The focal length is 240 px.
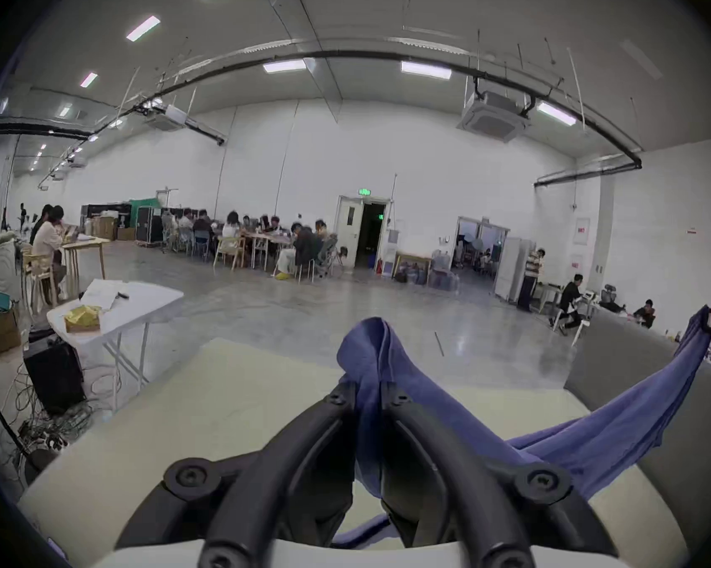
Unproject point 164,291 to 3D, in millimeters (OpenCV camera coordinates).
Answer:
(-953, 37, 942)

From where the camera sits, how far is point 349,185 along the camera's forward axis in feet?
21.58

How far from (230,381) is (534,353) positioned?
3.46 meters

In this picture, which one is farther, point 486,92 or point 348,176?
point 348,176

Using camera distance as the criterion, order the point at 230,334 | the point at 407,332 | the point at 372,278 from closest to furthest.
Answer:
1. the point at 230,334
2. the point at 407,332
3. the point at 372,278

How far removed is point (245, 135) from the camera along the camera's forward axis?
21.598 feet

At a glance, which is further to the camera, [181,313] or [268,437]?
[181,313]

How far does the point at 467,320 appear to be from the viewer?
12.156 ft

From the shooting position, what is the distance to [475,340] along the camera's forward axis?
2.87 metres

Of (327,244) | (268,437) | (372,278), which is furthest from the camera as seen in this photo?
(372,278)

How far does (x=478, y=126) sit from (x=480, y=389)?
4017 mm

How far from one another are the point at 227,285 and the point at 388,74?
6.12 meters

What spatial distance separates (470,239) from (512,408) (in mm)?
7036

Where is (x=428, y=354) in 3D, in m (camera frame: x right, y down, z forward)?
(0.765, 0.744, 2.345)

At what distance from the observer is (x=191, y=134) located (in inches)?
265.25

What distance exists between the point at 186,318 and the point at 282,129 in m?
6.85

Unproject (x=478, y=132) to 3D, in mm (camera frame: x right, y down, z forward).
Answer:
(2099, -2650, 3205)

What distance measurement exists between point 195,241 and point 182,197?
4474 mm

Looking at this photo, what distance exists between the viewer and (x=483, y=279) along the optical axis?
7.26m

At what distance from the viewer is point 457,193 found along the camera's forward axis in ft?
20.40

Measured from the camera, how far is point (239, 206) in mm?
7060

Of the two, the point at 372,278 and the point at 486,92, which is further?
the point at 372,278

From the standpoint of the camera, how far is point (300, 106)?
6203mm
